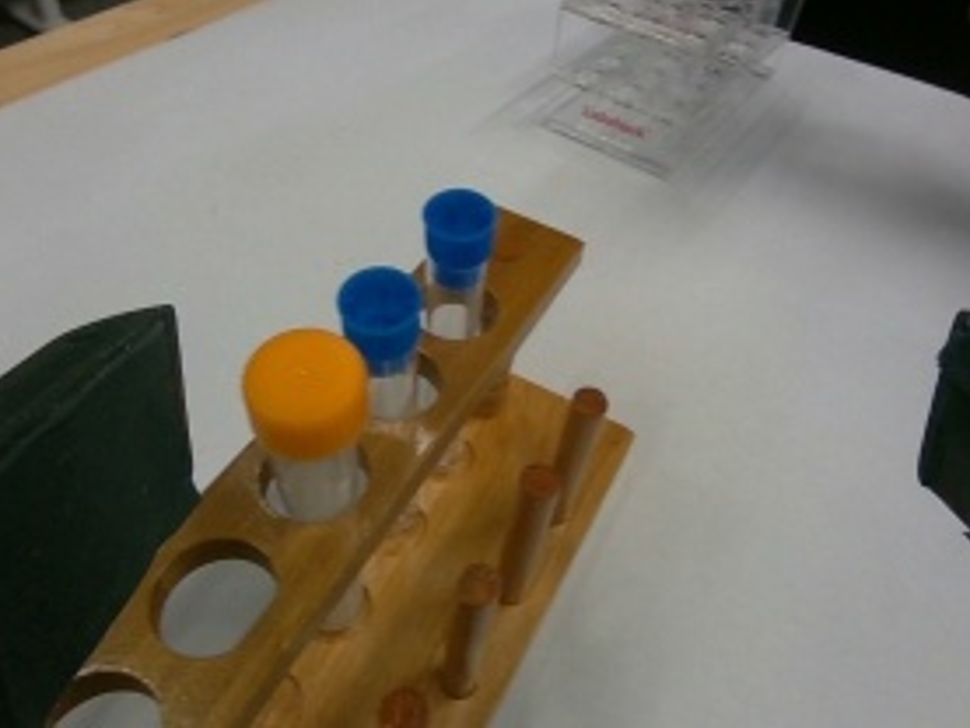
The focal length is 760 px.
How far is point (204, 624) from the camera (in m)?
0.141
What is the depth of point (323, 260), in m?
0.334
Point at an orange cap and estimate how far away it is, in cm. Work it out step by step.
Location: (306, 383)
Edges: (304, 330), (304, 460)
Size in pixels = 460 - 330 = 130 px
Actual size: about 2.2 cm
Depth = focal length * actual size / size in pixels = 760 * 2.2 / 130 = 12.9 cm
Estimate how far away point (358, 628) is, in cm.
20.6
